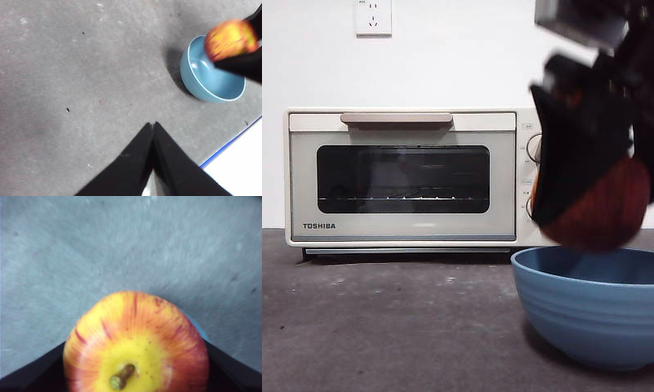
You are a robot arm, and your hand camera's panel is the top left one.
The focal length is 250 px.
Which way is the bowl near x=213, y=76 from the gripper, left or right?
It's right for the bowl near x=213, y=76.
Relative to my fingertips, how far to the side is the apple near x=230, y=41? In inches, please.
Probably 4 inches right.
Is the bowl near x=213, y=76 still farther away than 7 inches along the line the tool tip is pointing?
Yes
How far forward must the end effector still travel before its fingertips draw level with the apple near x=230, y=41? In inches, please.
Approx. 8 inches.
